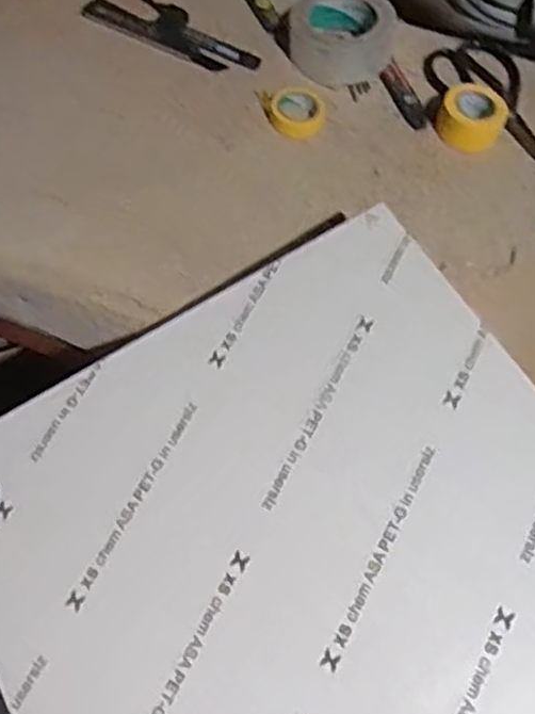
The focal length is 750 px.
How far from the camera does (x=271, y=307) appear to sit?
0.621m

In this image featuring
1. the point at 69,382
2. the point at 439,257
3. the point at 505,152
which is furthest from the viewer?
the point at 505,152

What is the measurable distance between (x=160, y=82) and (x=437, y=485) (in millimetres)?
519

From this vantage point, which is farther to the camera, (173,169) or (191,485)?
(173,169)

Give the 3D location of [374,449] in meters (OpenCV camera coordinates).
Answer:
(0.080, 0.069, 0.575)

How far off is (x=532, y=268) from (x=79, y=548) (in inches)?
18.93

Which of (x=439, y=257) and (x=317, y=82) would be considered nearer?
(x=439, y=257)

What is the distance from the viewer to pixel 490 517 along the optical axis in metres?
0.552

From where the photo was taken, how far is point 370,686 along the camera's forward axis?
51.6cm

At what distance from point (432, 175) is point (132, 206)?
308 mm

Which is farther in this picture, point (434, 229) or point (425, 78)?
point (425, 78)

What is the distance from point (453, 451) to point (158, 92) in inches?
19.40

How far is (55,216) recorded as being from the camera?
0.705 m

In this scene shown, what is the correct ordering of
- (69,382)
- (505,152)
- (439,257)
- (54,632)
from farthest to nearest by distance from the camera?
(505,152) > (439,257) > (69,382) > (54,632)

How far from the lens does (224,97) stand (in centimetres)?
79.6

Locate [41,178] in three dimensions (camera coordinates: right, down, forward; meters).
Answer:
(-0.223, -0.176, 0.724)

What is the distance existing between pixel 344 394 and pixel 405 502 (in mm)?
93

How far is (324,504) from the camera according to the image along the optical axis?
1.845 ft

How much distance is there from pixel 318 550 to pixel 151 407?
168 millimetres

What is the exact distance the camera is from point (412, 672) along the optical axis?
20.40 inches

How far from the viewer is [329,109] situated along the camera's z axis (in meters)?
0.795

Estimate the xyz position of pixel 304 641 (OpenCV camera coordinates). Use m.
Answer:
(0.025, 0.195, 0.528)

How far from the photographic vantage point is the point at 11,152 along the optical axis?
2.436 ft
